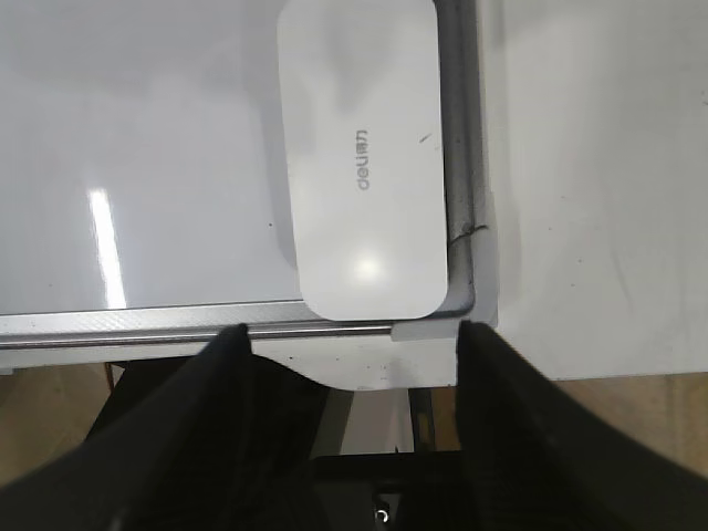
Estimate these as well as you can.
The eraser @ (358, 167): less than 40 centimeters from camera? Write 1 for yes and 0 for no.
1
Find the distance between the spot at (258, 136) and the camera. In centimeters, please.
approximately 24.5 centimeters
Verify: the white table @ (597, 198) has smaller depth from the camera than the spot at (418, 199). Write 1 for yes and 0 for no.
0
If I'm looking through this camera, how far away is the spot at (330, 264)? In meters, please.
approximately 0.220 meters
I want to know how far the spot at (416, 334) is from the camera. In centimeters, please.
approximately 24.4 centimeters
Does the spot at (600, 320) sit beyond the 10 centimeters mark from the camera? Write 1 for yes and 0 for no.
1
